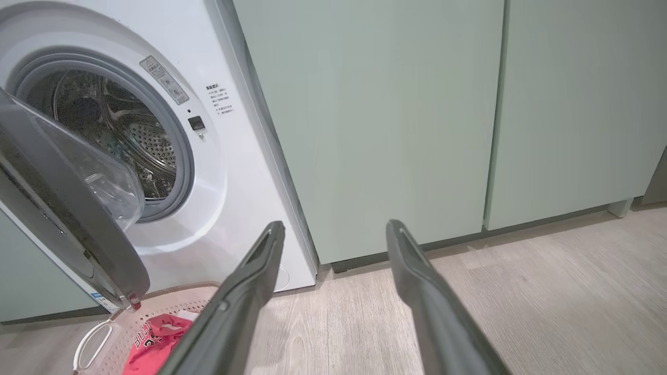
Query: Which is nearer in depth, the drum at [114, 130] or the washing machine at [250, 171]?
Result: the washing machine
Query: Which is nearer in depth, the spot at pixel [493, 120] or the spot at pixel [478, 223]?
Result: the spot at pixel [493, 120]
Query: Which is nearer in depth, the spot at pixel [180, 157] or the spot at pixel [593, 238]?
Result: the spot at pixel [180, 157]
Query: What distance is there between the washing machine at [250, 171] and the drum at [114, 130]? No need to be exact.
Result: ~625 millimeters
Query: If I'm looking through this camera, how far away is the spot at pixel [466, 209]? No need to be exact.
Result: ~597 millimeters
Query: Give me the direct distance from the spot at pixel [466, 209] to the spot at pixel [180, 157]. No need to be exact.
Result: ~627 millimeters
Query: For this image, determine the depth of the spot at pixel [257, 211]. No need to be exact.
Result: ~544 millimeters
